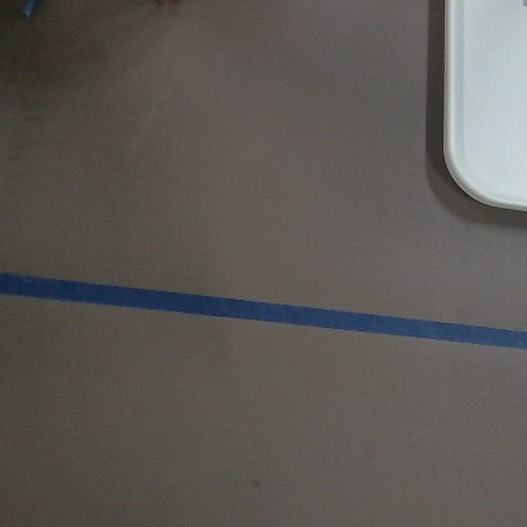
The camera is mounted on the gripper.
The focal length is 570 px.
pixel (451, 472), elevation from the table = 0.0 cm
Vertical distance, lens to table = 29.2 cm
